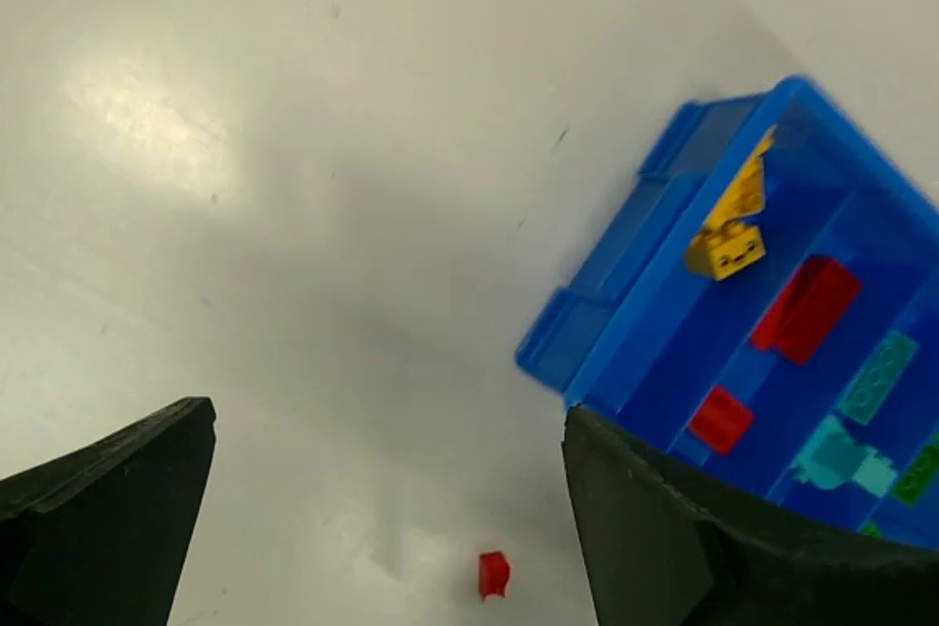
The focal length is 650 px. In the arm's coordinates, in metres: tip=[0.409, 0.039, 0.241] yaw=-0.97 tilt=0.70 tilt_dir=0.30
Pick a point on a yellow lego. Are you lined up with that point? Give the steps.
Yellow lego: at (717, 253)
Spot straight below the gripper: (304, 287)
Offset right in the image ≈ 0.234 m
Offset up in the image ≈ 0.021 m
Image right, in the arm's axes = (cos(yaw), sin(yaw)) = (cos(-0.97), sin(-0.97)) = (0.565, -0.825)
Image up, in the arm's axes = (-sin(yaw), cos(yaw)) = (0.825, 0.565)
Move = offset right · image right + offset up · image up = 0.234 · (0.565, -0.825) + 0.021 · (0.825, 0.565) = (0.150, -0.181) m
Goal = tip + move = (0.409, 0.039) + (0.150, -0.181) = (0.559, -0.142) m
Length of the move = √(0.150² + (-0.181)²) = 0.235 m
Lined up (within 0.02 m)? 0.235 ≥ 0.02, so no
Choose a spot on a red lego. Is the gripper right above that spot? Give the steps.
Red lego: at (725, 418)
Spot straight below the gripper: (304, 287)
Offset right in the image ≈ 0.249 m
Offset up in the image ≈ -0.080 m
Image right, in the arm's axes = (cos(yaw), sin(yaw)) = (cos(-0.97), sin(-0.97)) = (0.565, -0.825)
Image up, in the arm's axes = (-sin(yaw), cos(yaw)) = (0.825, 0.565)
Move = offset right · image right + offset up · image up = 0.249 · (0.565, -0.825) + (-0.080) · (0.825, 0.565) = (0.075, -0.251) m
Goal = tip + move = (0.409, 0.039) + (0.075, -0.251) = (0.484, -0.212) m
Length of the move = √(0.075² + (-0.251)²) = 0.262 m
Lined up (within 0.02 m)? 0.262 ≥ 0.02, so no
